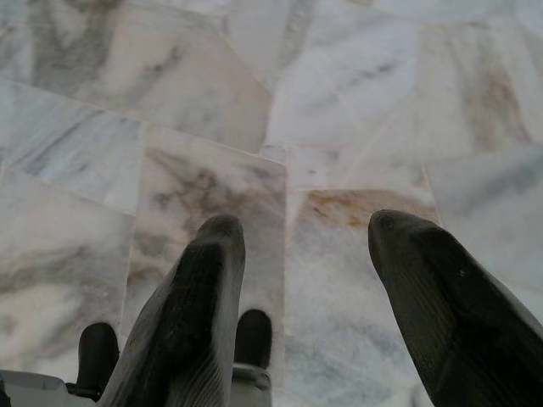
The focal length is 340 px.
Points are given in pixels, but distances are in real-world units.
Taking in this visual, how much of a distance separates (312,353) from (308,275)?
141 mm

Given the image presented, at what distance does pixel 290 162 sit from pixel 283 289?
26.2cm

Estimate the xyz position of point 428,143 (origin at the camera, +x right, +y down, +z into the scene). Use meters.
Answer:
(0.334, -0.126, 0.731)

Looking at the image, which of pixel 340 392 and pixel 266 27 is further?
pixel 266 27

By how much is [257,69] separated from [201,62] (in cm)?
13.9

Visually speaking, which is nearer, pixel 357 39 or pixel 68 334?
pixel 68 334

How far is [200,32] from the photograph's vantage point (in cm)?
84.6

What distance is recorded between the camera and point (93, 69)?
2.744 feet

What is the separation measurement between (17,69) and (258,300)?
825 millimetres

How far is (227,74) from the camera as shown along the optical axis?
2.626ft

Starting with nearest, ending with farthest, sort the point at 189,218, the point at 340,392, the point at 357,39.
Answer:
the point at 340,392 < the point at 189,218 < the point at 357,39

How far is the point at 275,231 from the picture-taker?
692 mm

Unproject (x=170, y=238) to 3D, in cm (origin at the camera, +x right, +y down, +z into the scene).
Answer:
(-20.7, 7.4, 69.5)

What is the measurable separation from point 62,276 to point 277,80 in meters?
0.62

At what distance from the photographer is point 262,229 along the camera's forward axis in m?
0.69

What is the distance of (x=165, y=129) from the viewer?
2.503ft

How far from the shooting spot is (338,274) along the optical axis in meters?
0.66

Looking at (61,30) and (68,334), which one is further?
(61,30)

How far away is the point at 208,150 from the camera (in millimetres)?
743

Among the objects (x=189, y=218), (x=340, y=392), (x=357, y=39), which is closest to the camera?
(x=340, y=392)

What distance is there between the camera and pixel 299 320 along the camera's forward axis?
25.45 inches

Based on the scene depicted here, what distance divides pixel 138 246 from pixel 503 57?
94.8 cm

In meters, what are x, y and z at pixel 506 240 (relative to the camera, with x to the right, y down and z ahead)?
(0.462, 0.074, 0.670)
